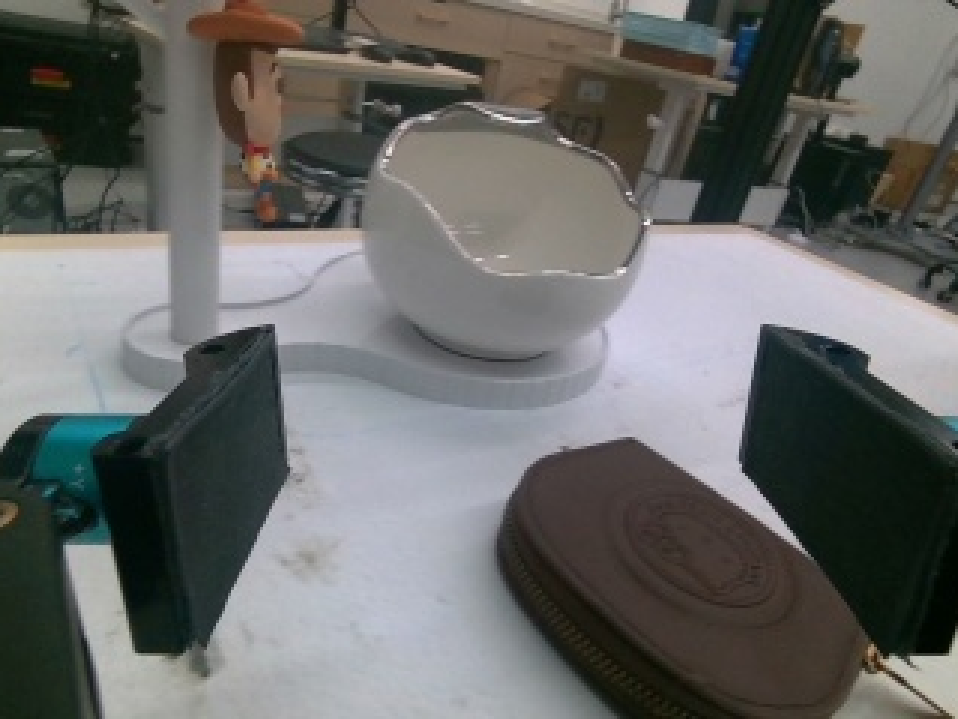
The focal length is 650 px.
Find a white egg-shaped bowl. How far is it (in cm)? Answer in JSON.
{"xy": [504, 220], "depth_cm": 36.3}
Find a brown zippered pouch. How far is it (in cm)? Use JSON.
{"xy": [684, 606], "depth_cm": 18.1}
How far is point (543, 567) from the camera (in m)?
0.191
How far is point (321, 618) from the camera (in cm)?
18.9
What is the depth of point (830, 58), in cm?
313.6
